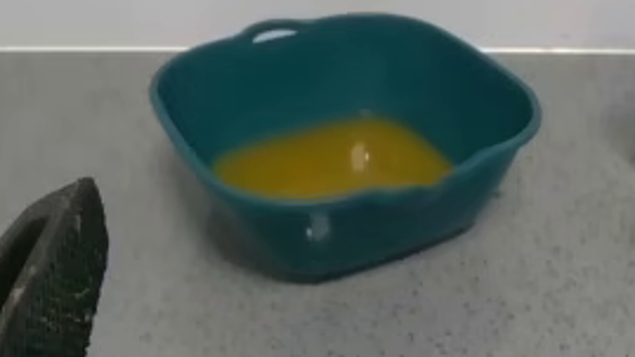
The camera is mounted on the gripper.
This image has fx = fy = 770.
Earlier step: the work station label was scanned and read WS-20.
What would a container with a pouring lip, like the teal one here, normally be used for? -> It is normally used for holding, mixing and pouring liquids.
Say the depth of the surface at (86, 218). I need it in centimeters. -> 11.1 centimetres.
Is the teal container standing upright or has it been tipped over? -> It is standing upright on the counter.
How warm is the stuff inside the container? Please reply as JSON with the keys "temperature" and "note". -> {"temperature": null, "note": "The photo can't show how warm it is."}
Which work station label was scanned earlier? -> WS-20
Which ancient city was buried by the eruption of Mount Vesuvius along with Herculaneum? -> Pompeii
